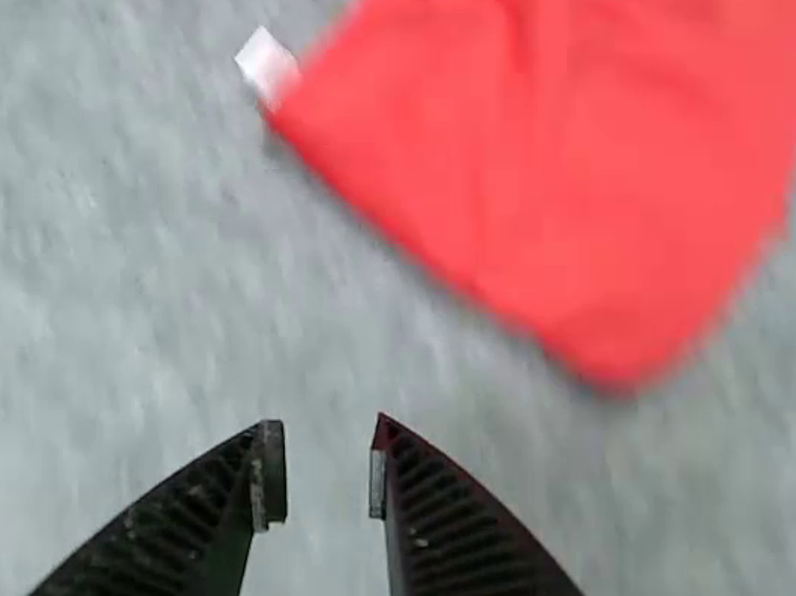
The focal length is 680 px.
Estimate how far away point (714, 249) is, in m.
0.206
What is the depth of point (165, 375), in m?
0.211
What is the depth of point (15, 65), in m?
0.214
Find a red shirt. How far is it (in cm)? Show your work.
Pixel: (552, 157)
Edge pixels: (327, 183), (792, 183)
Size in pixels = 792 − 327 = 465 px
Real size ≈ 14.3 cm
Distance from the camera = focal length × real size ÷ size in pixels = 680 × 14.3 ÷ 465 = 20.9 cm
